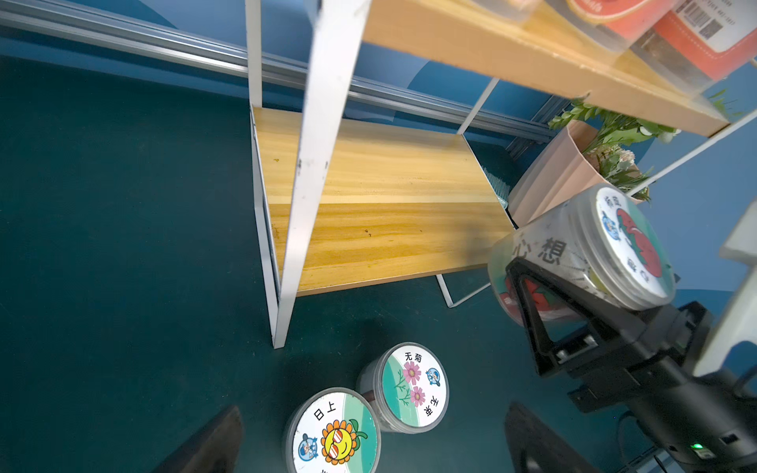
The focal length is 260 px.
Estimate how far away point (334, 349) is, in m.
0.340
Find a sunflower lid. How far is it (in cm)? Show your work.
Location: (335, 437)
Edge pixels: (289, 430), (378, 430)
Size in the image = 378 − 289 = 89 px
Real size ≈ 7.7 cm
Distance from the camera = focal length × real size ÷ size in the image = 260 × 7.7 ÷ 89 = 22.5 cm
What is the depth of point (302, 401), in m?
0.302
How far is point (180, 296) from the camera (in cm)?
30.5
